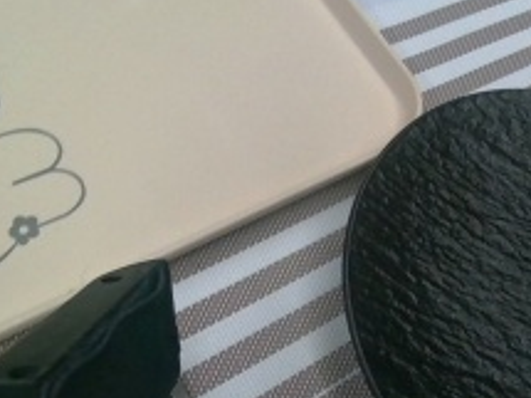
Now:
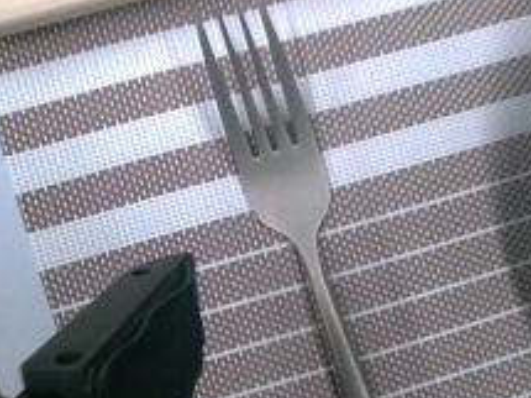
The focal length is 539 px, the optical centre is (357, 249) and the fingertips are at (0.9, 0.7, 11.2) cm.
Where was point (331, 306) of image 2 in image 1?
out of view
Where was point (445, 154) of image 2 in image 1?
[289, 376]
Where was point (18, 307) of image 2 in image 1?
out of view
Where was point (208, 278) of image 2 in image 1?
out of view
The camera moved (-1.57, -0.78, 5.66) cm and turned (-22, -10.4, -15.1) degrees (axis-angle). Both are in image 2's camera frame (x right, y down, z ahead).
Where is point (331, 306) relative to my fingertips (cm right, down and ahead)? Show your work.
Match in image 1: out of view, so can't triangulate
Depth by eye: about 15.8 cm
Right of the camera = (x - centre x) * depth / focal length = (331 - 357) * 15.8 / 539 = -0.8 cm
Down from the camera = (y - centre y) * depth / focal length = (306 - 249) * 15.8 / 539 = 1.7 cm
From the fingertips = (right, down, depth) - fingertips = (-0.8, 1.7, 15.8) - (0.9, 0.7, 11.2) = (-1.7, 1.0, 4.6) cm
Would closing now pinch that exact spot? no
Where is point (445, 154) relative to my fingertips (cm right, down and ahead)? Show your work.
Match in image 1: (289, 376)
Lens distortion: small
With the camera's turn undone = (289, 376) rotated by (22, 10.4, 15.1) degrees = (385, 159)
Disparity in x = 385 - 445 = -60 px
Pixels from centre = 385 - 357 = 28 px
Depth = (focal length * move right - pixels from centre * move ahead) / disparity = (539 * (-1.57) - 28 * 5.66) / (-60) = (-846.23 - 158.48) / (-60) = -1004.71 / (-60) = 16.7 cm
Right of the camera = (x - centre x) * depth / focal length = (445 - 357) * 16.7 / 539 = 2.7 cm
Down from the camera = (y - centre y) * depth / focal length = (154 - 249) * 16.7 / 539 = -2.9 cm
From the fingertips = (right, down, depth) - fingertips = (2.7, -2.9, 16.7) - (0.9, 0.7, 11.2) = (1.8, -3.6, 5.5) cm
Would closing now pinch that exact spot? no
